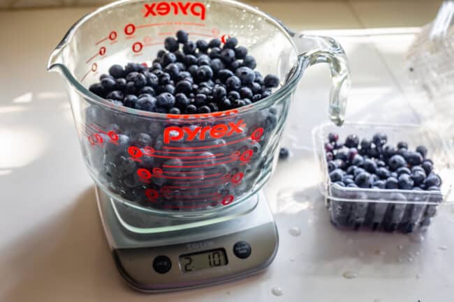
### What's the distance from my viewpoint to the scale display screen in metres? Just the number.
0.744

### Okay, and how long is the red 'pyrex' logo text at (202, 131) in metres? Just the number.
0.065

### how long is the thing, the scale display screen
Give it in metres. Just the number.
0.043

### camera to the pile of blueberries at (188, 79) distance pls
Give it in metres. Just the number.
0.740

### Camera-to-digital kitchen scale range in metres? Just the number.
0.744

